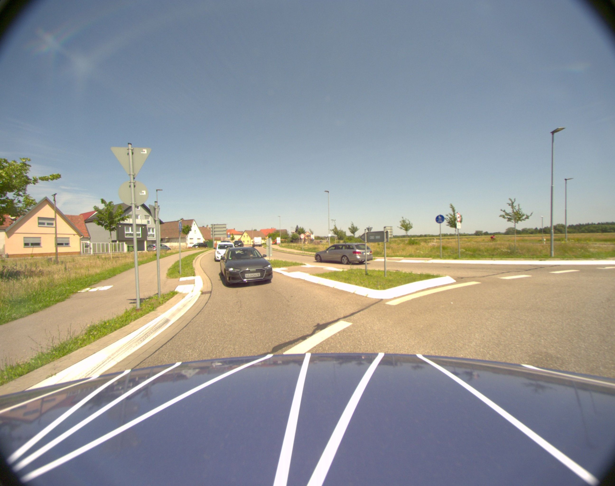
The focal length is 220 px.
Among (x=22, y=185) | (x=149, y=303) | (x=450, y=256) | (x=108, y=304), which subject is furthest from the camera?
(x=450, y=256)

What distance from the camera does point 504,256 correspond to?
51.6ft

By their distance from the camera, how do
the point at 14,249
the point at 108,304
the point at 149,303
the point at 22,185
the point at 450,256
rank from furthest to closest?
the point at 14,249, the point at 450,256, the point at 22,185, the point at 108,304, the point at 149,303

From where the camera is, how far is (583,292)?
235 inches

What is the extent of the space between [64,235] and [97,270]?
2900 centimetres

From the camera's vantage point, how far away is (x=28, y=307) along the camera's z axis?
6408 millimetres

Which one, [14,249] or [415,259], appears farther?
[14,249]

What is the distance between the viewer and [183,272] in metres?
12.3

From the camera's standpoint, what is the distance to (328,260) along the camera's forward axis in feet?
52.6

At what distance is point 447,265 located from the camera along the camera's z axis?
1336 cm

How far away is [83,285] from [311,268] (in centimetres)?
1086

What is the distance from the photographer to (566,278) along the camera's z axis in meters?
7.94

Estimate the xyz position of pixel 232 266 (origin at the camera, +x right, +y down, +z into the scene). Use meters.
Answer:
(-2.91, 0.82, 8.27)

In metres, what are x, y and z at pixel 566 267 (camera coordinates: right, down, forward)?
(12.66, 1.07, 10.58)

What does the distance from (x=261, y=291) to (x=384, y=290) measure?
415cm

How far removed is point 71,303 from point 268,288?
640 cm

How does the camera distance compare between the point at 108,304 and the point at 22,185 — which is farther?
the point at 22,185

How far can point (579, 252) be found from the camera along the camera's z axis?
51.1 feet

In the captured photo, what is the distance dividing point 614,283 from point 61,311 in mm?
17009

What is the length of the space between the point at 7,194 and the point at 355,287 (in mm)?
13630

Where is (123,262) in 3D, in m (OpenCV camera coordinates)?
(-14.92, 1.40, 17.43)

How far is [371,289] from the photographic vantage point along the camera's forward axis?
6.58 metres

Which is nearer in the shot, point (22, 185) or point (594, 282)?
point (594, 282)
